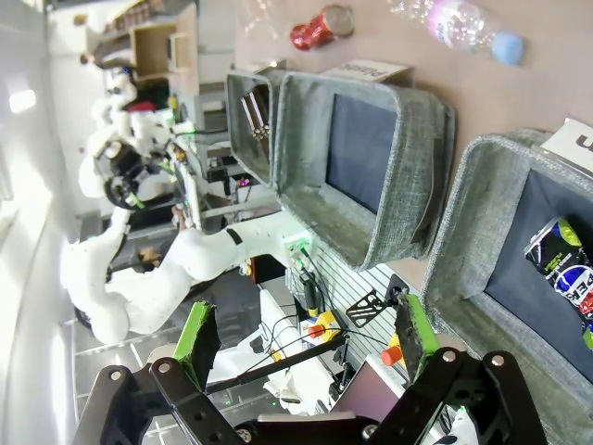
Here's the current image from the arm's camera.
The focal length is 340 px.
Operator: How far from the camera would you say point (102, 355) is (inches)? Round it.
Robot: 119 in
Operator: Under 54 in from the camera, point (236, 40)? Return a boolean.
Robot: true
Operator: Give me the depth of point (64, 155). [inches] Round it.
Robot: 145 in
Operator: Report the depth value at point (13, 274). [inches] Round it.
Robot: 78 in
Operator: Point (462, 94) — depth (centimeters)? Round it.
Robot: 33 cm
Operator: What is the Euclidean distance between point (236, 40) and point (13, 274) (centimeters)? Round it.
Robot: 252 cm
